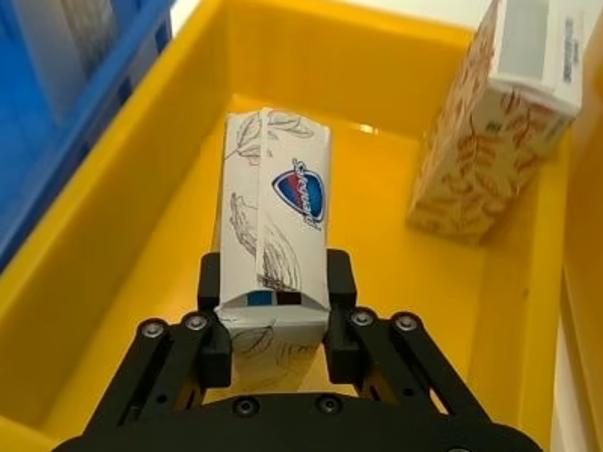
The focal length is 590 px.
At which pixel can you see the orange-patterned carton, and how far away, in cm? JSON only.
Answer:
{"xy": [493, 125], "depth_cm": 22.3}

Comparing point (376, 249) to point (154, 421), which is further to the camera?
point (376, 249)

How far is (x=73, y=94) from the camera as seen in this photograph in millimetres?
252

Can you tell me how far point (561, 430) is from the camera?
0.250 meters

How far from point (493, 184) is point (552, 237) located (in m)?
0.040

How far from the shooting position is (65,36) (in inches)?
8.91

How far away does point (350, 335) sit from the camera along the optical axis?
0.497 feet

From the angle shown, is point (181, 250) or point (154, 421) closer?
point (154, 421)

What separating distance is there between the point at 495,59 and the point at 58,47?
168 mm

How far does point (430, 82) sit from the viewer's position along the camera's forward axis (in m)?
0.287

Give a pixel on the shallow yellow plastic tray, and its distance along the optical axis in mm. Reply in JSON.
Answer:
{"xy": [52, 326], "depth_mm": 208}

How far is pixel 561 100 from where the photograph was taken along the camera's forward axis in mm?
206

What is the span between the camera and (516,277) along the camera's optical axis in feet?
0.723

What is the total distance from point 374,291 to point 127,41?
0.156 m

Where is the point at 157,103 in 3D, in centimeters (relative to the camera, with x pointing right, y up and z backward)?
(-5.9, 5.1, -23.9)

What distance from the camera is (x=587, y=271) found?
247mm

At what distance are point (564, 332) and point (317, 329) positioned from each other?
0.159 metres

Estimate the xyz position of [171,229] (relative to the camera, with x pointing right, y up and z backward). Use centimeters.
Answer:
(-6.2, -0.2, -27.7)

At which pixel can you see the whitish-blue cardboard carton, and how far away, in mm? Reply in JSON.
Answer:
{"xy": [276, 232], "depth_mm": 151}

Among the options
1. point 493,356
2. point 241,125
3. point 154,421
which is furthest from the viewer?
point 493,356
